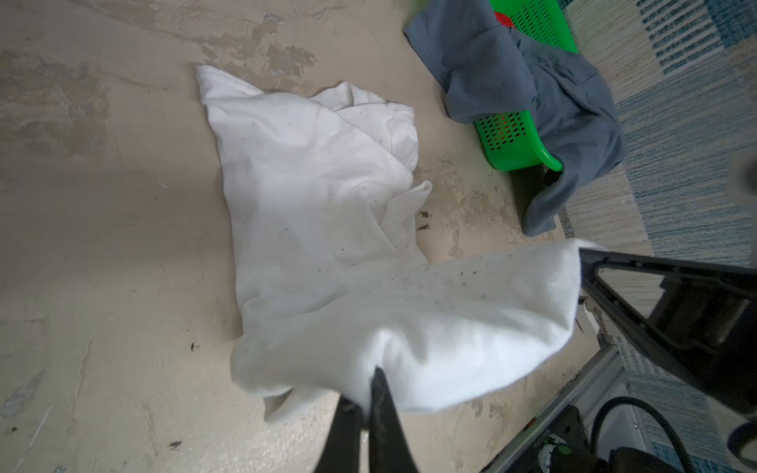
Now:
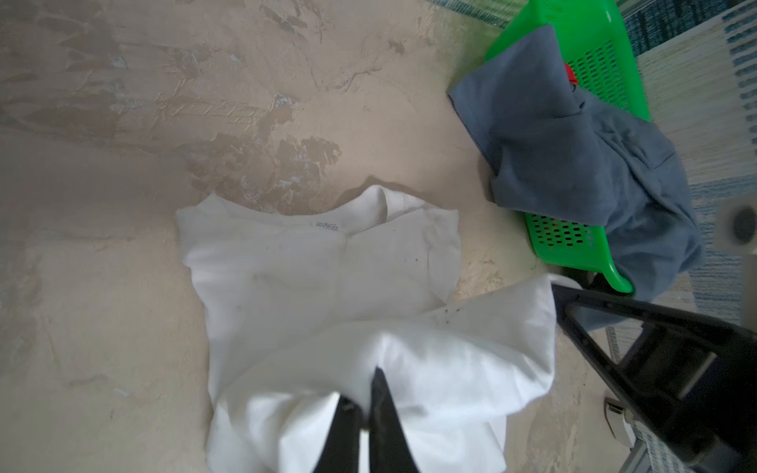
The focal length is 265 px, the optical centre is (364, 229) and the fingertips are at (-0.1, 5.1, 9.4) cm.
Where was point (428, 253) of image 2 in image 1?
[391, 135]
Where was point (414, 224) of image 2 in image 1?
[377, 111]
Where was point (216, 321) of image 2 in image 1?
[226, 150]
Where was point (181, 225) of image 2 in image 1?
[201, 77]
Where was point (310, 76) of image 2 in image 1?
[290, 5]
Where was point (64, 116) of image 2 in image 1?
[121, 6]
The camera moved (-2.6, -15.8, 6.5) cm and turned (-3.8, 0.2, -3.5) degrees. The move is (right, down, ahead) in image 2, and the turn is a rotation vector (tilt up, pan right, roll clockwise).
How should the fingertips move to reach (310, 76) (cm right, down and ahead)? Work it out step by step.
Same point in image 1: (290, 5)
Lens distortion: small, but non-square pixels can throw off triangulation
Depth by eye ≈ 25.3 cm
Right of the camera ≈ -5.1 cm
Down from the camera ≈ -13.6 cm
Offset = (right, down, depth) - fingertips = (-5.1, -13.6, 25.3) - (-0.1, 5.1, 9.4) = (-5.0, -18.7, 15.9) cm
Between the fingers? no
